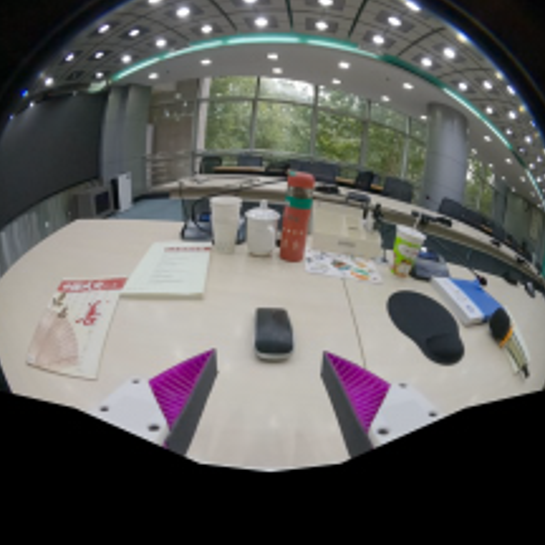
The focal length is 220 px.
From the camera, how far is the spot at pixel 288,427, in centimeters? 20.9 cm
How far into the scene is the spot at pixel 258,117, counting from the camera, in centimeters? 422.7 cm
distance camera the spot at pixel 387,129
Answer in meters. 4.125 m
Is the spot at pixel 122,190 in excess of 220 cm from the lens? yes
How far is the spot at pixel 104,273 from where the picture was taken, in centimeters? 43.4 cm
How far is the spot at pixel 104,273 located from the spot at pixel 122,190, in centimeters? 408.1 cm
